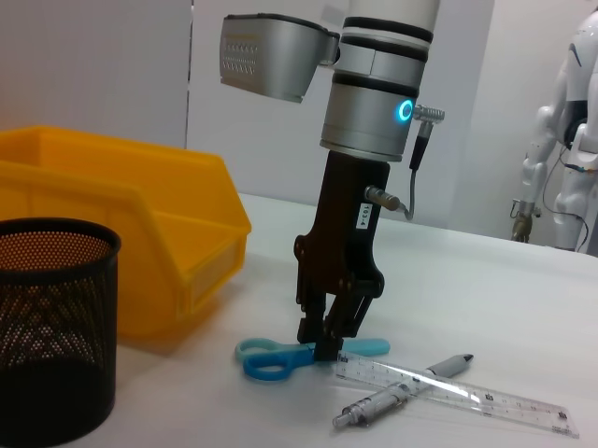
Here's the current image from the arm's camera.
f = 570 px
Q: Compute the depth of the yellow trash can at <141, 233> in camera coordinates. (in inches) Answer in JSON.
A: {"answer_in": 15.0}
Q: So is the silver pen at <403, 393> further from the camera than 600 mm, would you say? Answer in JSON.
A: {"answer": false}
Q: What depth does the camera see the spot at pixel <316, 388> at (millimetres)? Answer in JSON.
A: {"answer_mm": 389}
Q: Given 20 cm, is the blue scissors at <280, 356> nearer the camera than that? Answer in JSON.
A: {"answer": false}
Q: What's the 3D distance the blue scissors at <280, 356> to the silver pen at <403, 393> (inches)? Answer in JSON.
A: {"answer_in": 3.5}
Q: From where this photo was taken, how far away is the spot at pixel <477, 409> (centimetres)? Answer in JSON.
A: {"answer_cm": 38.5}
